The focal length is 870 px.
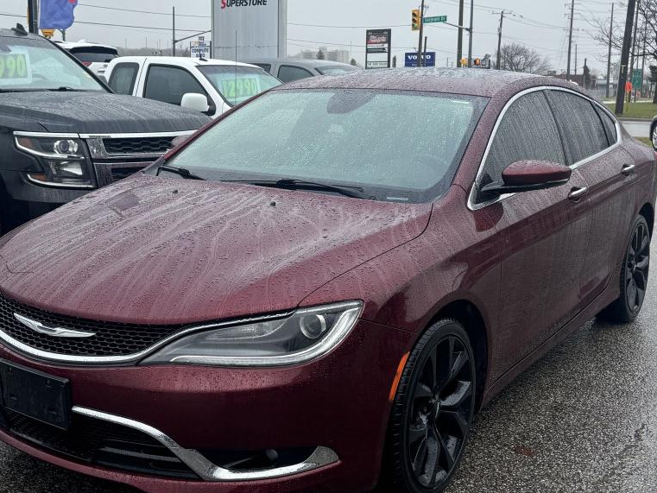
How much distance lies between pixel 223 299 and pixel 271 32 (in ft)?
49.2

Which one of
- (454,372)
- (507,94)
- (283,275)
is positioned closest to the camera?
(283,275)

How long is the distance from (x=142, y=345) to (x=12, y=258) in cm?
84

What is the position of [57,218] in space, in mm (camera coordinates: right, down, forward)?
(-1109, -112, 3475)

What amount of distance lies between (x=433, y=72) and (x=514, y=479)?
2022 millimetres

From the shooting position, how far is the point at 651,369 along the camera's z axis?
4.81 meters

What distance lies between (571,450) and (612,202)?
1651mm

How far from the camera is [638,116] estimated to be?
45404mm

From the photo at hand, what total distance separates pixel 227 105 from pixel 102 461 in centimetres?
724

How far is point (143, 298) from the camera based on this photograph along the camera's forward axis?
263 cm

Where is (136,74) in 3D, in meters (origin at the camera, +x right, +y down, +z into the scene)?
(-2.23, -2.00, 9.88)

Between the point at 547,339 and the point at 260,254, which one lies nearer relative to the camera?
the point at 260,254

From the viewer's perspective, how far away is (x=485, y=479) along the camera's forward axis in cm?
343

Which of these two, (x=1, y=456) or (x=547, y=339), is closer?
(x=1, y=456)

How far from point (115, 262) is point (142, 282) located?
0.68 feet

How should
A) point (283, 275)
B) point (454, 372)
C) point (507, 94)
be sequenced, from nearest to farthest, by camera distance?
point (283, 275) < point (454, 372) < point (507, 94)

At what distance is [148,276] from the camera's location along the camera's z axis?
274cm

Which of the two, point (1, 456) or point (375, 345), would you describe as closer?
point (375, 345)

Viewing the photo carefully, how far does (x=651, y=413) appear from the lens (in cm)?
420

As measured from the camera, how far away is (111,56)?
1745 cm

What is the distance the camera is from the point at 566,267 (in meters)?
4.22

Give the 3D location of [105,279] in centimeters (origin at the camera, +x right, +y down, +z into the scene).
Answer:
(-72, 11, 275)

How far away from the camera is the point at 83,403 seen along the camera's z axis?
2.59 meters
